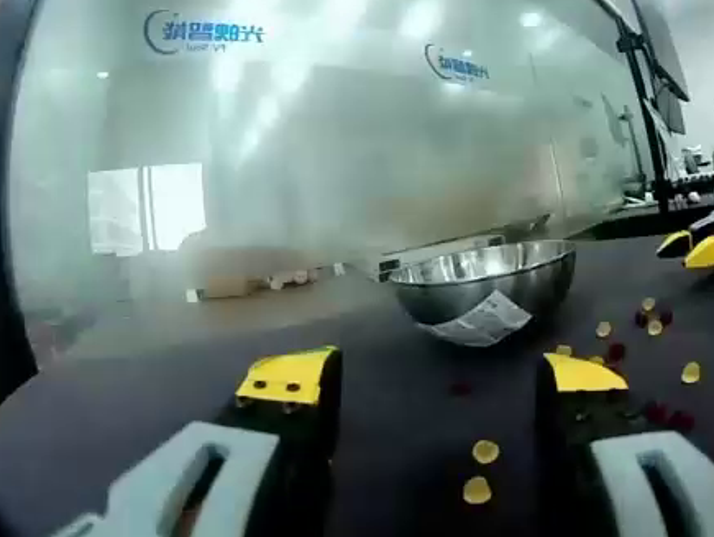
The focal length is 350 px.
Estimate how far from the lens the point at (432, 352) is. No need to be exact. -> The depth is 15 inches.
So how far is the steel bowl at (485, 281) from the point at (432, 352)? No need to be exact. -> roughly 6 inches
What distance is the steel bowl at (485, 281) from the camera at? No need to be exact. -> 11 inches, roughly.
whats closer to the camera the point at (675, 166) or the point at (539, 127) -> I'd say the point at (675, 166).
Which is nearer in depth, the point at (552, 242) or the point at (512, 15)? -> The point at (552, 242) is nearer.
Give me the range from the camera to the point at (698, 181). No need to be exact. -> I'd estimate 23 inches.
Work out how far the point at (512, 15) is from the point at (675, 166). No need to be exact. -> It comes to 33 inches.
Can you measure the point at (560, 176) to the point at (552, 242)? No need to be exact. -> ~37 inches
